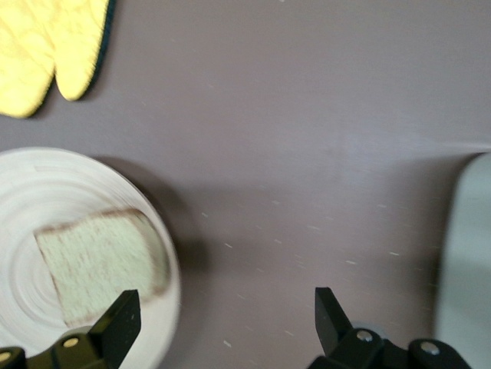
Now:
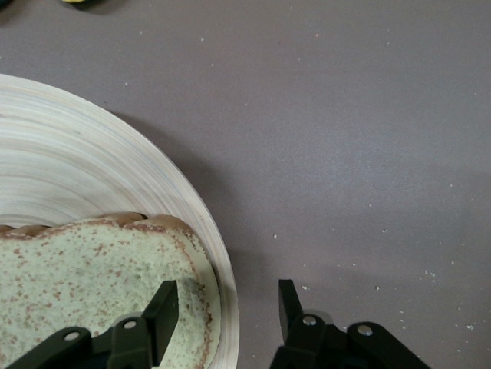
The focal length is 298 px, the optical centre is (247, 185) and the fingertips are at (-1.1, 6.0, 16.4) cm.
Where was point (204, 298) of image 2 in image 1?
[151, 249]
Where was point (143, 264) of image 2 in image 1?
[119, 235]
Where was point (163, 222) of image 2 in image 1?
[125, 211]
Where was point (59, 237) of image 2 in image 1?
[77, 228]
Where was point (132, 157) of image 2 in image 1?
[106, 179]
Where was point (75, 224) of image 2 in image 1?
[83, 219]
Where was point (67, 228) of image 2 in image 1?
[80, 222]
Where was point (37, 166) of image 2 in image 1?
[61, 193]
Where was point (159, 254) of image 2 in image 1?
[125, 229]
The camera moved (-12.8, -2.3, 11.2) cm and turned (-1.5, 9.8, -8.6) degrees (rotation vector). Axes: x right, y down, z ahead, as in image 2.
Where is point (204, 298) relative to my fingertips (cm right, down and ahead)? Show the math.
In image 1: (151, 249)
Lens distortion: small
Corrected for the turn = (151, 249) rotated by (1.5, -9.8, 8.6) degrees = (83, 225)
Disparity in x = 83 - 204 = -121 px
Pixels from centre = 83 - 247 = -164 px
Depth = (focal length * move right - pixels from centre * move ahead) / disparity = (298 * (-12.8) - (-164) * 11.2) / (-121) = (-3814.4 - (-1836.8)) / (-121) = -1977.6 / (-121) = 16.3 cm
Right of the camera = (x - centre x) * depth / focal length = (204 - 247) * 16.3 / 298 = -2.4 cm
Down from the camera = (y - centre y) * depth / focal length = (298 - 185) * 16.3 / 298 = 6.2 cm
Offset = (right, down, depth) - fingertips = (-2.4, 6.2, 16.3) - (-1.1, 6.0, 16.4) = (-1.3, 0.2, -0.1) cm
Is that point where the fingertips would close? yes
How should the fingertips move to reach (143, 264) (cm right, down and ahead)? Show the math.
In image 1: (119, 235)
Lens distortion: small
Corrected for the turn = (119, 235) rotated by (1.5, -9.8, 8.6) degrees = (48, 206)
Disparity in x = 48 - 143 = -95 px
Pixels from centre = 48 - 247 = -199 px
Depth = (focal length * move right - pixels from centre * move ahead) / disparity = (298 * (-12.8) - (-199) * 11.2) / (-95) = (-3814.4 - (-2228.8)) / (-95) = -1585.6 / (-95) = 16.7 cm
Right of the camera = (x - centre x) * depth / focal length = (143 - 247) * 16.7 / 298 = -5.8 cm
Down from the camera = (y - centre y) * depth / focal length = (264 - 185) * 16.7 / 298 = 4.4 cm
Offset = (right, down, depth) - fingertips = (-5.8, 4.4, 16.7) - (-1.1, 6.0, 16.4) = (-4.7, -1.6, 0.3) cm
Is that point where the fingertips would close? maybe
